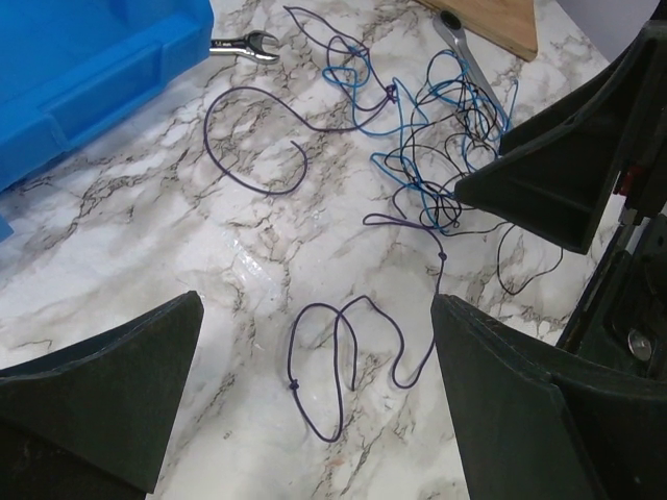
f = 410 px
Question: If we want the small wrench @ 246,46 and the silver wrench @ 448,25 less likely to touch, which way should the silver wrench @ 448,25 be nudged sideways in the picture, left or right?
Answer: Right

Question: If the arm must grab whichever item is horizontally nearer the right edge of the image, which does it take, the small wrench @ 246,46 or the silver wrench @ 448,25?
Answer: The silver wrench

Question: To find the blue bin @ 149,41 in a copy of this photo rotated 180 degrees, should you look on the left or right?
Answer: Right

